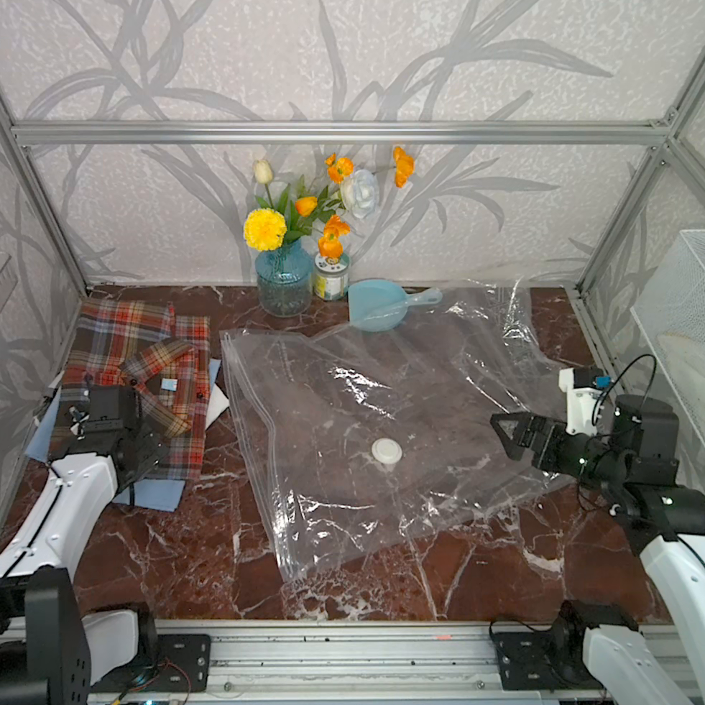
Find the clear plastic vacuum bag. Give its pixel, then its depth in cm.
(365, 450), 96.3 cm
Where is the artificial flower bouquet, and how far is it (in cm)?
(404, 165), 95.2 cm
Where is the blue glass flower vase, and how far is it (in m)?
(284, 271), 1.111 m
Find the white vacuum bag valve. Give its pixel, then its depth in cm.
(385, 450), 94.9 cm
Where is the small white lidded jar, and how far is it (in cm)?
(330, 275), 116.2 cm
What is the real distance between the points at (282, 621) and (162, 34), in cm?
93.6
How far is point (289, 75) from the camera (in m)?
0.907
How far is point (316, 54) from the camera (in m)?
0.881
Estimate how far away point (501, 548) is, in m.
0.859
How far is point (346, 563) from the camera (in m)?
0.841
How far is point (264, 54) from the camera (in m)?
0.880
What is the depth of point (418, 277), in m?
1.268
